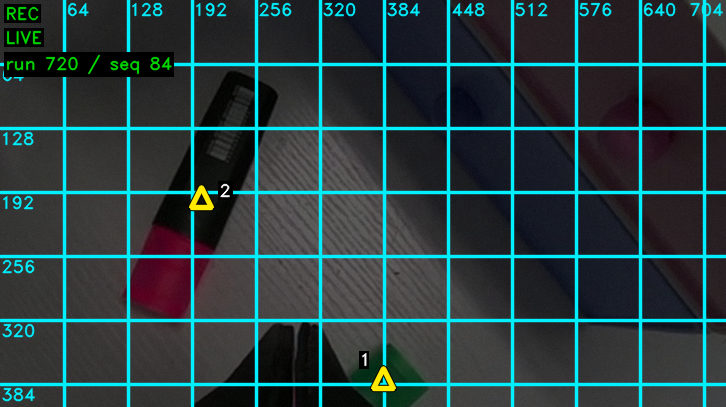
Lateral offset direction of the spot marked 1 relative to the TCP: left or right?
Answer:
Right, judging by the image.
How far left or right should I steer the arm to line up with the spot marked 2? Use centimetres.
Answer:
Around 4.4 cm left.
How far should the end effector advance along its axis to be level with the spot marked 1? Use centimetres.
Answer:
Estimated 5.9 cm.
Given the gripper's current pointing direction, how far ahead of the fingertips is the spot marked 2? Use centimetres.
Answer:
The spot marked 2: 11.2 cm.
